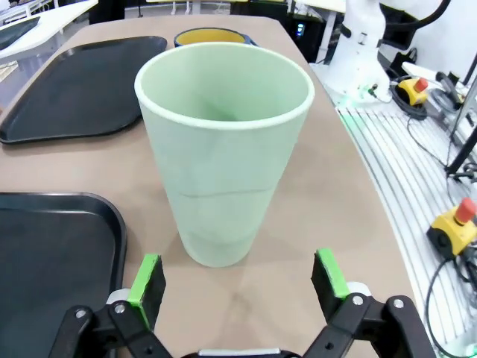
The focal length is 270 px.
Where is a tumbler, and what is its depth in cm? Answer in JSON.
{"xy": [224, 149], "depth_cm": 10.5}
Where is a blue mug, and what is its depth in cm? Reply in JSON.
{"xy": [209, 35], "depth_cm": 27.7}
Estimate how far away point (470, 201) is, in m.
0.348
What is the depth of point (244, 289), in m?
0.213
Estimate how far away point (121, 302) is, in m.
0.093
